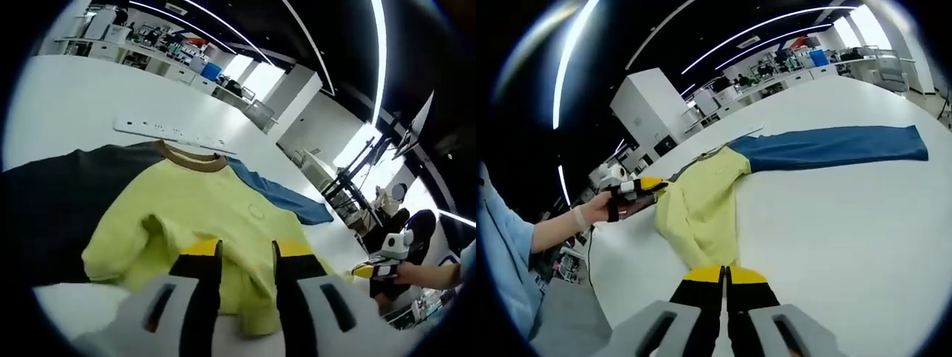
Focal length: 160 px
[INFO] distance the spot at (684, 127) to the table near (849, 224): 3.34 m.
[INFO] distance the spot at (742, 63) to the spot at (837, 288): 6.67 m.
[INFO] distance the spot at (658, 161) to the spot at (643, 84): 2.48 m.
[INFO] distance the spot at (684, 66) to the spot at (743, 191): 5.56 m.
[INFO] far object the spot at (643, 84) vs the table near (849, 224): The spot at (643, 84).
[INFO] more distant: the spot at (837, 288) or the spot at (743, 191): The spot at (743, 191).
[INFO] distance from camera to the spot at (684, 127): 3.16 m.
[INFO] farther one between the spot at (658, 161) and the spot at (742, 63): The spot at (742, 63).
